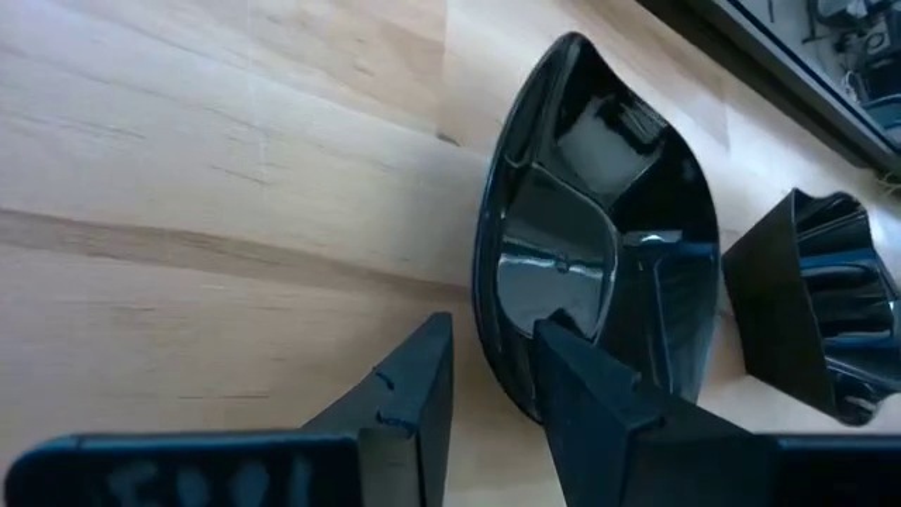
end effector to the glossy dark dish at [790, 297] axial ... 5.4 cm
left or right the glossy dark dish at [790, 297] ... right
